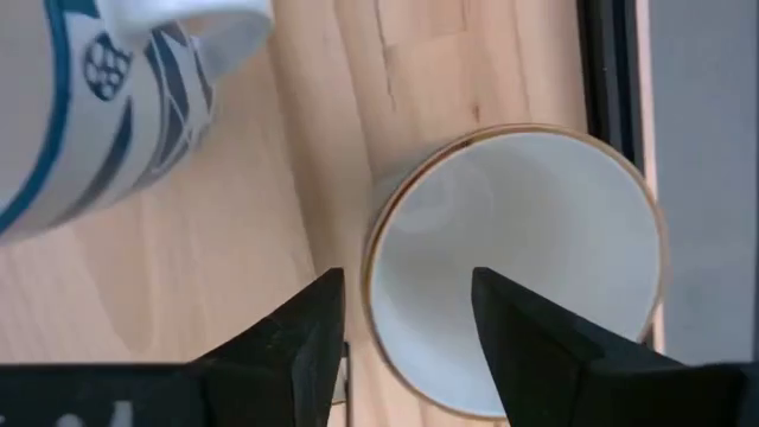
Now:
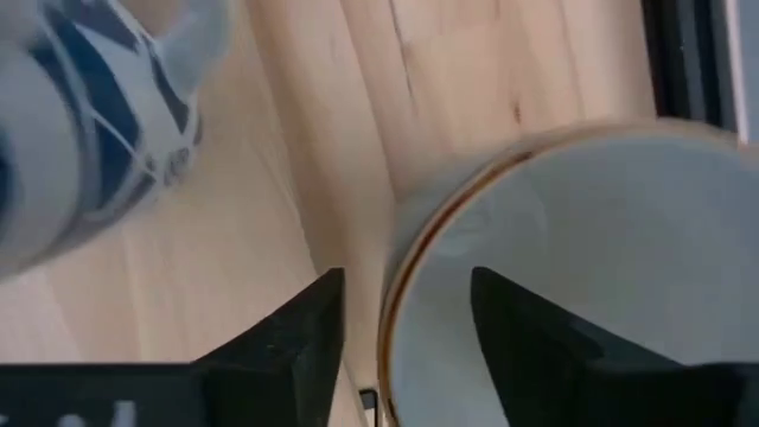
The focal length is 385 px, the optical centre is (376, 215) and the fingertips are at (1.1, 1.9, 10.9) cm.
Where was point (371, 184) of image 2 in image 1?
[354, 166]
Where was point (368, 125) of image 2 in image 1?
[353, 114]
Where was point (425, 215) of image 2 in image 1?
[393, 187]
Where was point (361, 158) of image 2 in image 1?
[346, 142]
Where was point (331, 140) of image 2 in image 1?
[321, 125]
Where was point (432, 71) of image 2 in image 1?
[408, 72]
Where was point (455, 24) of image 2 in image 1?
[430, 32]
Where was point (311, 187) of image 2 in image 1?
[304, 164]
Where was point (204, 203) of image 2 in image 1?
[215, 172]
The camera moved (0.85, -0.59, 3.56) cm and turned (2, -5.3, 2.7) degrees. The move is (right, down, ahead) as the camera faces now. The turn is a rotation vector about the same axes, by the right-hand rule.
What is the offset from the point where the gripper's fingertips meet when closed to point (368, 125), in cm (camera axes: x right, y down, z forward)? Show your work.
Same point in image 1: (353, 114)
Lens distortion: small
Corrected for the turn = (353, 114) rotated by (-2, 5.3, -2.7) degrees = (384, 129)
Parallax in x = 384 - 368 = 16 px
Pixels from centre = 384 - 376 = 8 px
Depth = (focal length * move right - pixels from centre * move ahead) / parallax = (385 * 0.85 - 8 * 3.56) / 16 = (327.25 - 28.48) / 16 = 298.77 / 16 = 18.7 cm
Right of the camera = (x - centre x) * depth / focal length = (368 - 376) * 18.7 / 385 = -0.4 cm
Down from the camera = (y - centre y) * depth / focal length = (125 - 215) * 18.7 / 385 = -4.4 cm
Offset = (right, down, depth) - fingertips = (-0.4, -4.4, 18.7) - (1.1, 1.9, 10.9) = (-1.5, -6.3, 7.8) cm
Would the fingertips close on that exact spot? no
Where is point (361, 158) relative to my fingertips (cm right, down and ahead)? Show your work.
Same point in image 1: (346, 142)
Lens distortion: small
Corrected for the turn = (346, 142) rotated by (-2, 5.3, -2.7) degrees = (379, 157)
Parallax in x = 379 - 361 = 18 px
Pixels from centre = 379 - 376 = 3 px
Depth = (focal length * move right - pixels from centre * move ahead) / parallax = (385 * 0.85 - 3 * 3.56) / 18 = (327.25 - 10.68) / 18 = 316.57 / 18 = 17.6 cm
Right of the camera = (x - centre x) * depth / focal length = (361 - 376) * 17.6 / 385 = -0.7 cm
Down from the camera = (y - centre y) * depth / focal length = (158 - 215) * 17.6 / 385 = -2.6 cm
Offset = (right, down, depth) - fingertips = (-0.7, -2.6, 17.6) - (1.1, 1.9, 10.9) = (-1.8, -4.5, 6.7) cm
Would the fingertips close on that exact spot? no
